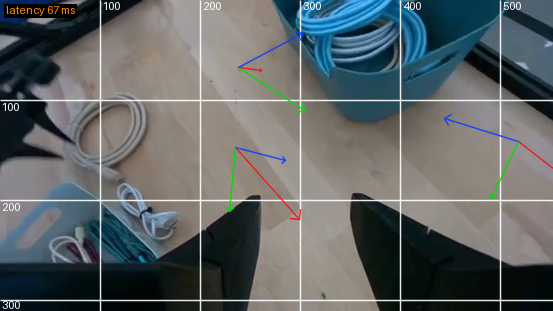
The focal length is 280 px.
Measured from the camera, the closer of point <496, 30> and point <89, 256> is point <89, 256>.
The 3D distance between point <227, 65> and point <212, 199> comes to 22.8cm.
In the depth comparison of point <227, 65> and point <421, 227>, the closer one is point <421, 227>.
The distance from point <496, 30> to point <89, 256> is 181.7cm.
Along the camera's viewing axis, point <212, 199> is 36.7cm out.
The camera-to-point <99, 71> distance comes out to 51.9cm.
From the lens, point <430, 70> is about 30.7cm away.
